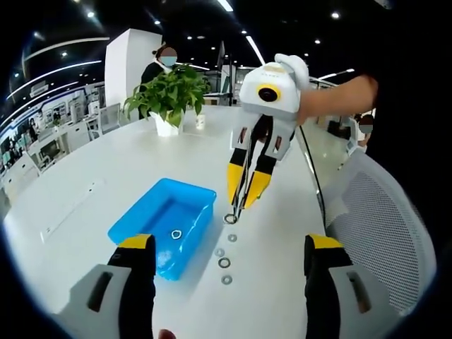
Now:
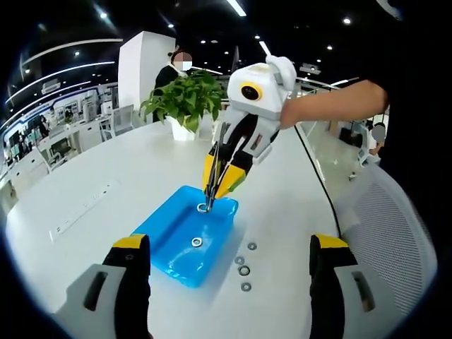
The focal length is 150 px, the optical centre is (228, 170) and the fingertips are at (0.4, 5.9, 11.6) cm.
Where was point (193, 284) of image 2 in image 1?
[172, 277]
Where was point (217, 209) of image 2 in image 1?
[197, 200]
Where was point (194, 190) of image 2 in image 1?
[174, 182]
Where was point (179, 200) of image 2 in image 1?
[158, 193]
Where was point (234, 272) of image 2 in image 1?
[214, 265]
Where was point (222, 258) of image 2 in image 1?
[201, 250]
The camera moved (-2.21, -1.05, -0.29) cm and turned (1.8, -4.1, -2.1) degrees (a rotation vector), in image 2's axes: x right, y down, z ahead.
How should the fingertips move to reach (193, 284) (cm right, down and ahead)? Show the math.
In image 1: (172, 277)
Lens distortion: too large to triangulate
Depth by eye ~ 14.8 cm
Right of the camera ~ -4.6 cm
Down from the camera ~ 15.0 cm
From the fingertips = (right, down, depth) - fingertips = (-4.6, 15.0, 14.8) - (0.4, 5.9, 11.6) = (-5.0, 9.1, 3.2) cm
Is that point where the fingertips would close? no
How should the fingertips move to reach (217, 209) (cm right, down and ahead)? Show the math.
In image 1: (197, 200)
Lens distortion: too large to triangulate
Depth by eye ~ 28.3 cm
Right of the camera ~ -2.1 cm
Down from the camera ~ 7.6 cm
From the fingertips = (right, down, depth) - fingertips = (-2.1, 7.6, 28.3) - (0.4, 5.9, 11.6) = (-2.5, 1.7, 16.7) cm
Is that point where the fingertips would close? no
